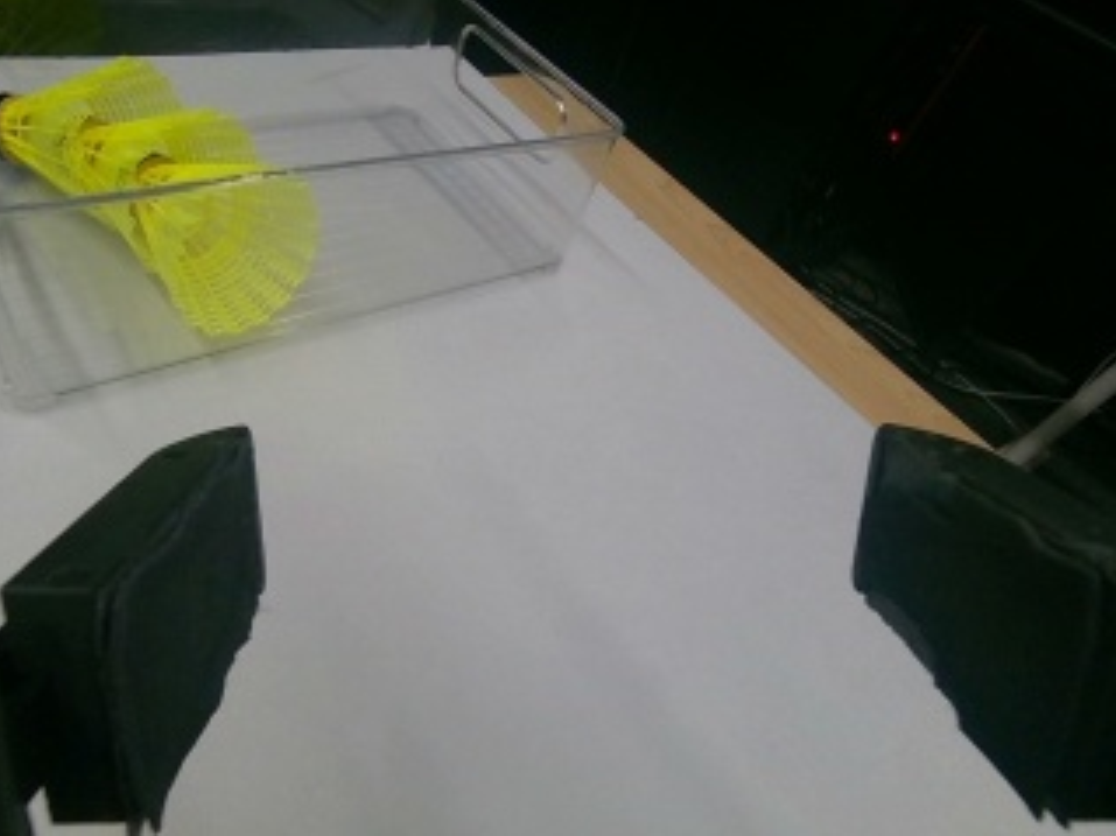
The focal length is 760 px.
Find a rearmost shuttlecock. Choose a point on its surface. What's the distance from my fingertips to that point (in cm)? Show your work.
Where the fingertips would meet: at (551, 474), depth ≈ 11.2 cm
Rearmost shuttlecock: at (222, 232), depth ≈ 24.3 cm
Ahead = object depth − fingertip depth = 24.3 − 11.2 = 13.1 cm
Right of the fingertips ≈ -9.5 cm
Down from the fingertips ≈ -6.8 cm
Total distance = √(ahead² + right² + down²) = √(13.1² + (-9.5)² + (-6.8)²) = 17.6 cm
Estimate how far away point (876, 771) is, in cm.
24.5
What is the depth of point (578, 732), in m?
0.227
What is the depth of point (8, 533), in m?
0.218
